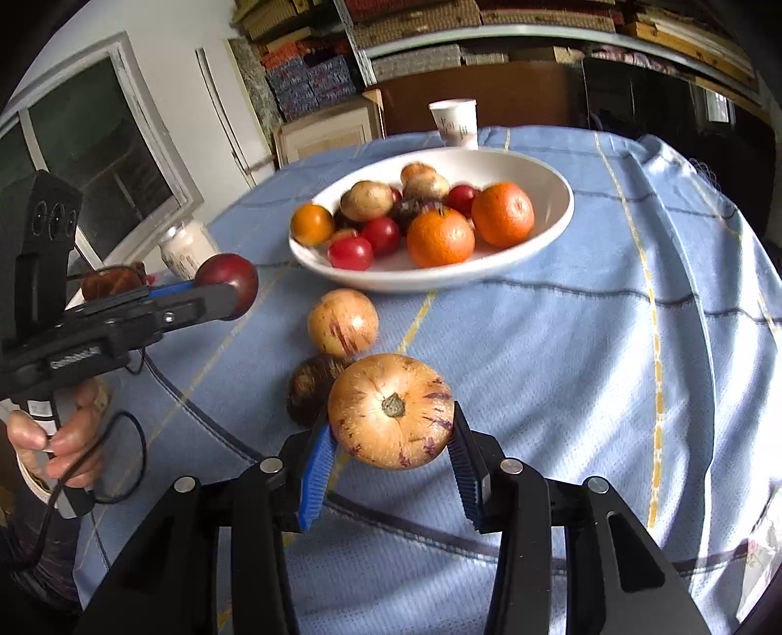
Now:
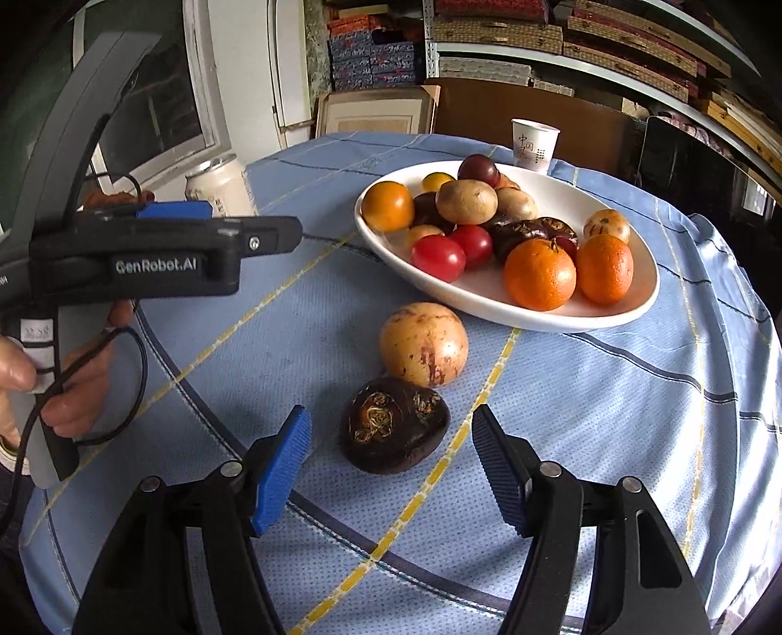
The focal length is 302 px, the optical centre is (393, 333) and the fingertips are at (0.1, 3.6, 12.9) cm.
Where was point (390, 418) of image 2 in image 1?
[312, 381]
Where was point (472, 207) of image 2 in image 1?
[367, 205]
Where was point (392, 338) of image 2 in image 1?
[312, 325]
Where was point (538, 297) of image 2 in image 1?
[434, 258]
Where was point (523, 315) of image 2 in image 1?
[425, 277]
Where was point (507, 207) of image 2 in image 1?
[416, 191]
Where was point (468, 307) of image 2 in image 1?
[379, 285]
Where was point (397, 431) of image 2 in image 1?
[317, 389]
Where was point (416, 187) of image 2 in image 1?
[338, 200]
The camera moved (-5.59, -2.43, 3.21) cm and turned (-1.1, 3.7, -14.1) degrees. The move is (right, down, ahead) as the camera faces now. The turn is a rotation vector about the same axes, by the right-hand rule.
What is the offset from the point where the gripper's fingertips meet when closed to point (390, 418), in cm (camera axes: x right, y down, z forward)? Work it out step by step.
Same point in image 1: (312, 381)
Lens distortion: small
Without the rotation = (312, 381) rotated by (1.1, -3.7, 14.1) degrees = (282, 352)
Disparity in x = 282 − 390 = -108 px
Pixels from centre = 282 − 393 = -111 px
Depth = (focal length × move right − pixels from centre × move ahead) ÷ disparity = (302 × (-5.59) − (-111) × 3.21) ÷ (-108) = (-1688.18 − (-356.31)) ÷ (-108) = -1331.87 ÷ (-108) = 12.3 cm
Right of the camera = (x − centre x) × depth ÷ focal length = (390 − 393) × 12.3 ÷ 302 = -0.1 cm
Down from the camera = (y − centre y) × depth ÷ focal length = (418 − 333) × 12.3 ÷ 302 = 3.5 cm
From the fingertips = (right, down, depth) − fingertips = (-0.1, 3.5, 12.3) − (0.1, 3.6, 12.9) = (-0.2, -0.1, -0.6) cm
If I closed now, would that point be between the fingertips? yes
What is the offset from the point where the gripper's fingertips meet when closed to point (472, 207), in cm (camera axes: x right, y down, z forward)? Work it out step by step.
Same point in image 1: (367, 205)
Lens distortion: small
Without the rotation = (367, 205) rotated by (1.1, -3.7, 14.1) degrees = (380, 193)
Disparity in x = 380 − 472 = -92 px
Pixels from centre = 380 − 393 = -13 px
Depth = (focal length × move right − pixels from centre × move ahead) ÷ disparity = (302 × (-5.59) − (-13) × 3.21) ÷ (-92) = (-1688.18 − (-41.73)) ÷ (-92) = -1646.45 ÷ (-92) = 17.9 cm
Right of the camera ≈ 5.2 cm
Down from the camera ≈ -8.1 cm
From the fingertips = (right, down, depth) − fingertips = (5.2, -8.1, 17.9) − (0.1, 3.6, 12.9) = (5.1, -11.7, 5.0) cm
If I closed now, would that point be between the fingertips? no
